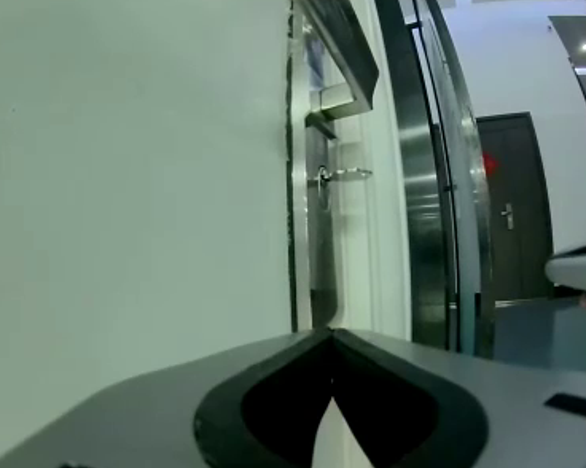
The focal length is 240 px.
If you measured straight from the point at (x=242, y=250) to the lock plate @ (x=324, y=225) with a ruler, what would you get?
3.1 in.
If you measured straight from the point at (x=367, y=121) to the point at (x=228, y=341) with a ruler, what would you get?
9.7 in.
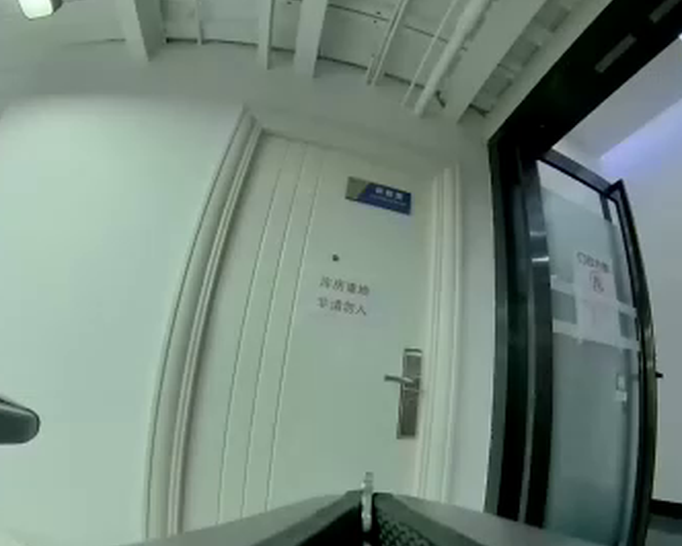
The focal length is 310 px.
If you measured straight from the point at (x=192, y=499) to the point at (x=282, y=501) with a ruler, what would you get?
12.1 in.
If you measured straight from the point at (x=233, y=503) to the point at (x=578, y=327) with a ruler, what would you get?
58.9 in.
